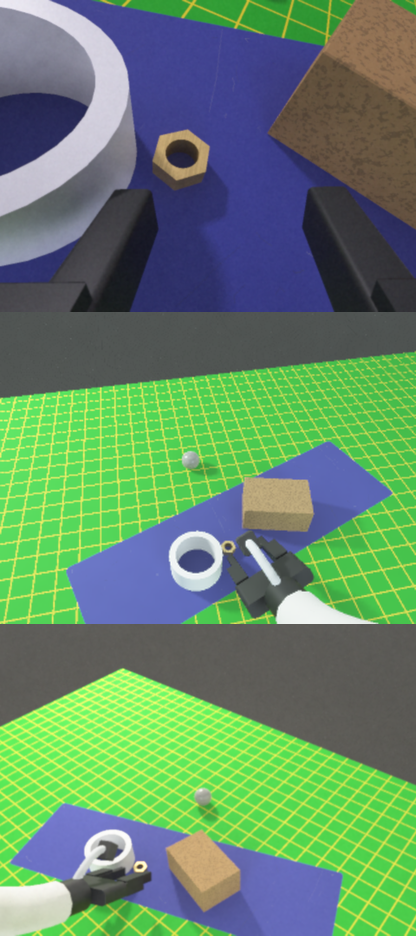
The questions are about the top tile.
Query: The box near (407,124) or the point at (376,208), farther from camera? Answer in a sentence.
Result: In terms of distance to the camera, between the box near (407,124) and the point at (376,208) the larger belongs to the point at (376,208).
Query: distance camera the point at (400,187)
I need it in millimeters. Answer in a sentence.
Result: The point at (400,187) appears at a camera distance of 129 mm.
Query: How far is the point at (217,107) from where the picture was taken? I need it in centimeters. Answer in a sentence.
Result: The distance from the camera to the point at (217,107) is 16.2 cm.
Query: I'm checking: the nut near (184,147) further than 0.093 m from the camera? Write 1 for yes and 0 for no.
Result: 1
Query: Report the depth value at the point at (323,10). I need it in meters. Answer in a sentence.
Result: The point at (323,10) lies at roughly 0.254 m from the camera.
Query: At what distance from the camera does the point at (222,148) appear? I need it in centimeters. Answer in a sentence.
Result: The estimated depth of the point at (222,148) from the camera is 14.7 cm.
